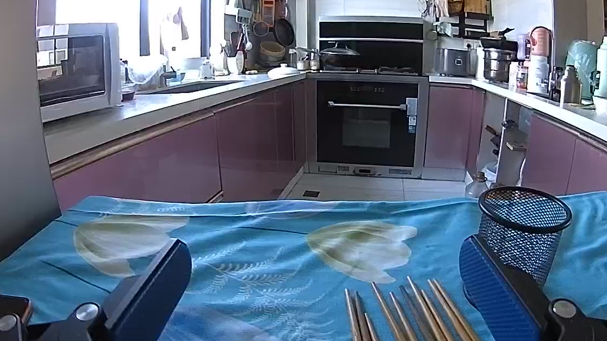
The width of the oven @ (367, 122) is 0.9 meters.
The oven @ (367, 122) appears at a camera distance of 2.5 meters.
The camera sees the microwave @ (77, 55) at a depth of 0.7 meters.
